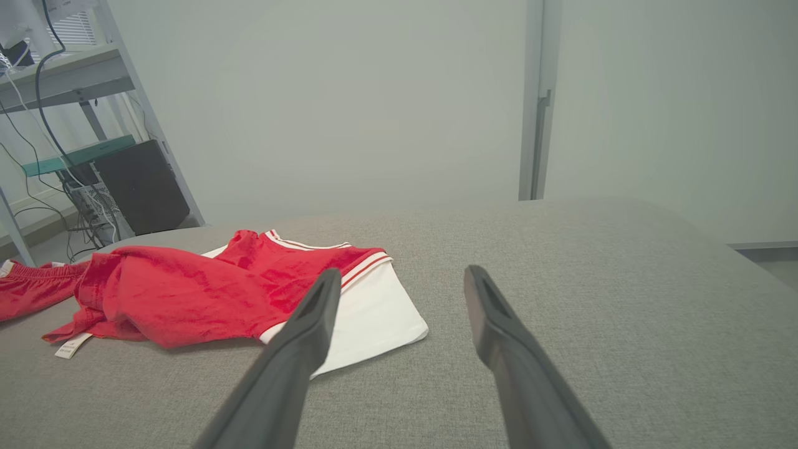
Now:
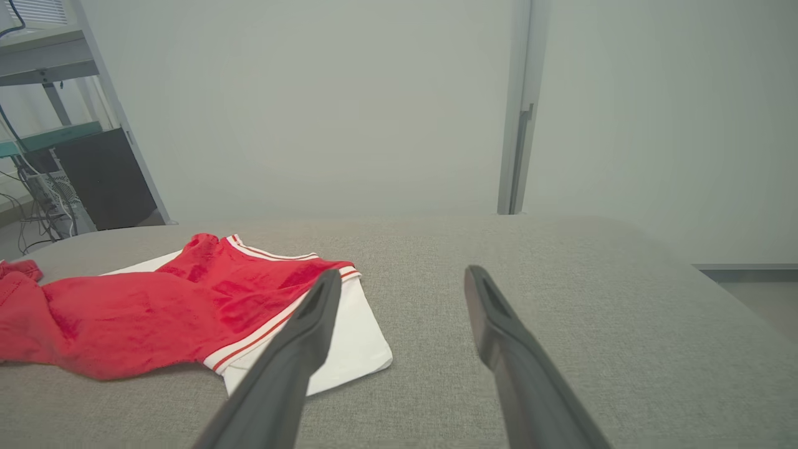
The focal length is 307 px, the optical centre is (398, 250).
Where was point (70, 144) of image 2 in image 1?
[108, 158]
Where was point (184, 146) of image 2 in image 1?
[215, 153]
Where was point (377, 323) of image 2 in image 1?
[411, 301]
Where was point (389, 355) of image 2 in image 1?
[424, 328]
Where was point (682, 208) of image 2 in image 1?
[711, 187]
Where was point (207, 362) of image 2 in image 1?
[262, 337]
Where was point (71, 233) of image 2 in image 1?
[114, 240]
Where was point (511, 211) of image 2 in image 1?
[533, 194]
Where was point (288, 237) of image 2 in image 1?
[321, 230]
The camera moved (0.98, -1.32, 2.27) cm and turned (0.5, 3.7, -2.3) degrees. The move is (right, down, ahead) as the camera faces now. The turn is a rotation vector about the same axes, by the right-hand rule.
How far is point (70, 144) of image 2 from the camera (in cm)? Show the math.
In image 1: (108, 158)
Lens distortion: too large to triangulate
Estimated depth ≈ 122.7 cm
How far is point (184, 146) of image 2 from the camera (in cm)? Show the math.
In image 1: (215, 153)
Lens distortion: small
Without the rotation = (215, 153) rotated by (-0.5, -3.7, 2.3) degrees = (192, 144)
Disparity in x = 192 − 184 = 8 px, too small to triangulate
Estimated depth ≈ 79.7 cm
